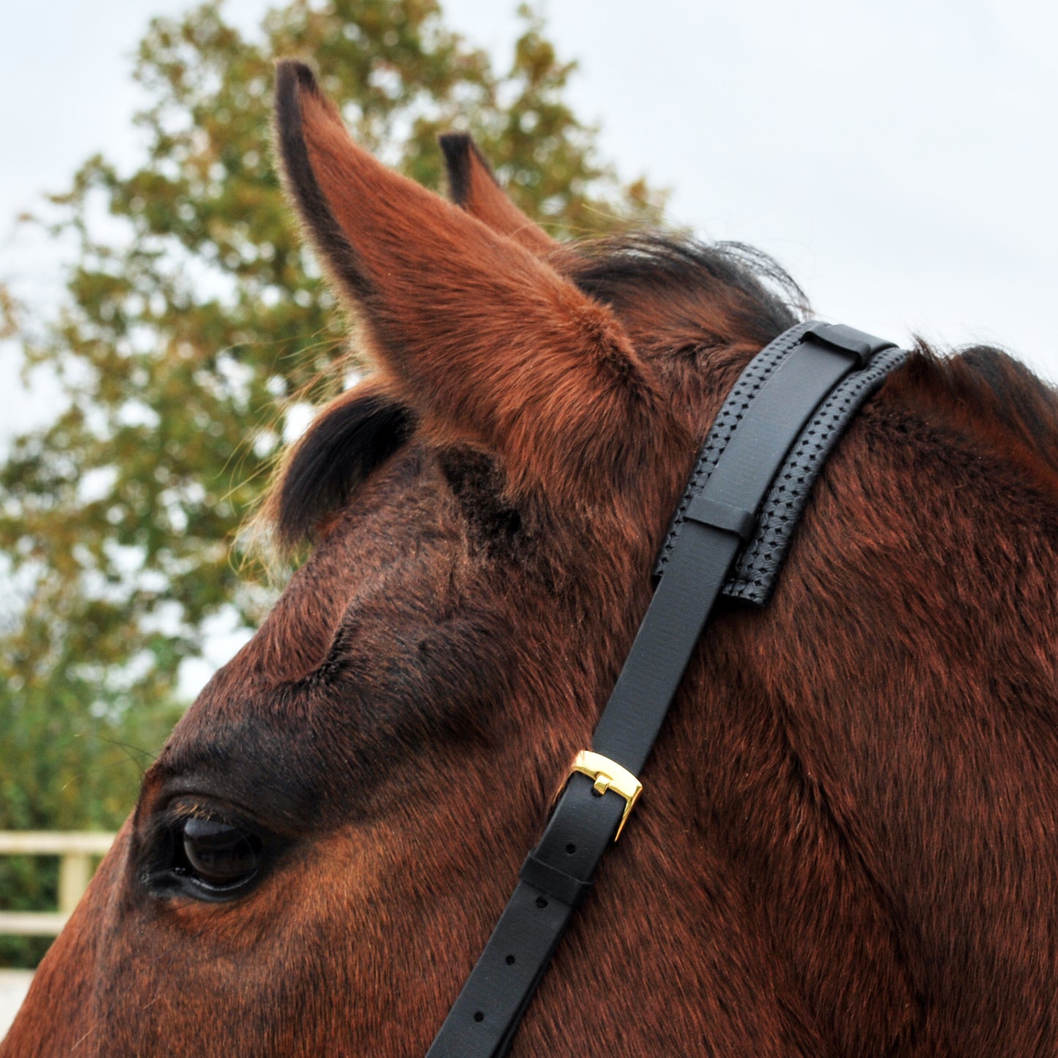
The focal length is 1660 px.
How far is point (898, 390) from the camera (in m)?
0.693
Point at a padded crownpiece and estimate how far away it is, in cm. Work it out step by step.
Pixel: (791, 468)
Opposite edges: (724, 594), (846, 329)
Size in the image = √((846 − 724)² + (594 − 329)²) = 292 px
Physical size ≈ 11.6 cm
Depth = focal length × physical size ÷ size in the image = 1660 × 11.6 ÷ 292 = 65.9 cm
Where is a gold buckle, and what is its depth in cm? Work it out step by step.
Pixel: (608, 780)
Opposite edges: (581, 750), (632, 804)
Size in the image = √((632 − 581)² + (804 − 750)²) = 74 px
Physical size ≈ 2.9 cm
Depth = focal length × physical size ÷ size in the image = 1660 × 2.9 ÷ 74 = 65.1 cm
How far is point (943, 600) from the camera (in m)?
0.639
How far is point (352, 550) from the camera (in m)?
0.702
